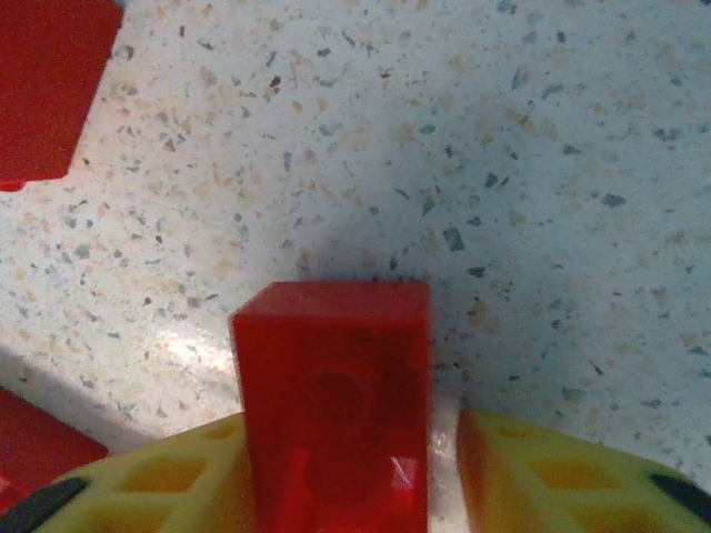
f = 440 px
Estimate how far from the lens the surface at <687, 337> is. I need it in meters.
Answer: About 0.080 m
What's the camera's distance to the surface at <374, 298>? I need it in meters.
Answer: About 0.076 m
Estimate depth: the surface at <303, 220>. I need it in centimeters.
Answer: About 8.7 cm
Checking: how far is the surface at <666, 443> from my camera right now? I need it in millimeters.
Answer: About 86 mm
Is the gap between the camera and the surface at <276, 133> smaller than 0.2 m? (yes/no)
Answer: Yes
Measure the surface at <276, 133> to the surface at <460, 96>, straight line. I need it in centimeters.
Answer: About 3.5 cm
